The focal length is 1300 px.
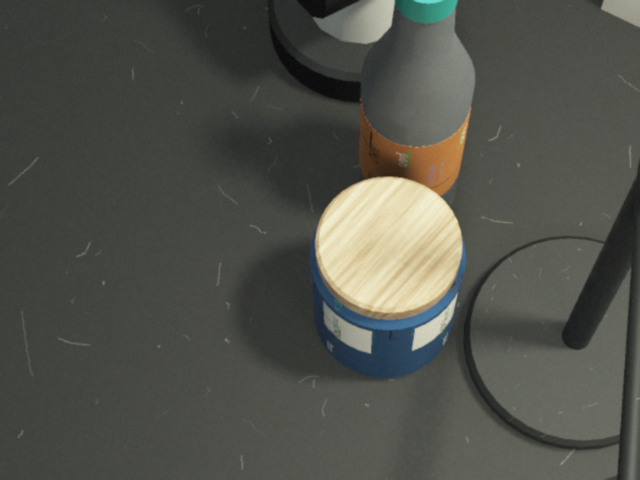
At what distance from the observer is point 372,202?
683 millimetres

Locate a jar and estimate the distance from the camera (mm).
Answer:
(386, 276), 667 mm

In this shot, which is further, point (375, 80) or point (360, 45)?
point (360, 45)

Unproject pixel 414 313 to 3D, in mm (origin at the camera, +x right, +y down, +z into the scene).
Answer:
(49, 38, 669)

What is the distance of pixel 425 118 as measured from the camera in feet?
2.19

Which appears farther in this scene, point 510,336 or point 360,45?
point 360,45

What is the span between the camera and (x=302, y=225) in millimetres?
803

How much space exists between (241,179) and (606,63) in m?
0.25

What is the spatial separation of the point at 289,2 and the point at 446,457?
30.0 centimetres

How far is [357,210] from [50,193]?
23.1cm

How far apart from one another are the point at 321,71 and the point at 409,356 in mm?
195

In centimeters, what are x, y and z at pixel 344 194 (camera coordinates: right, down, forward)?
(1.3, -2.4, 68.5)

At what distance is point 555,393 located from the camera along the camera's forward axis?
74.4cm

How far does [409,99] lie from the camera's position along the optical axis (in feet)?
2.16

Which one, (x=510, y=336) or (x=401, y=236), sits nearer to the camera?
(x=401, y=236)

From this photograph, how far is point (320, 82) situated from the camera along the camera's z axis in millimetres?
819

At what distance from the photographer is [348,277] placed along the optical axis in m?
0.67

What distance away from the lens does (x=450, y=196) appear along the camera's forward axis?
0.78 m
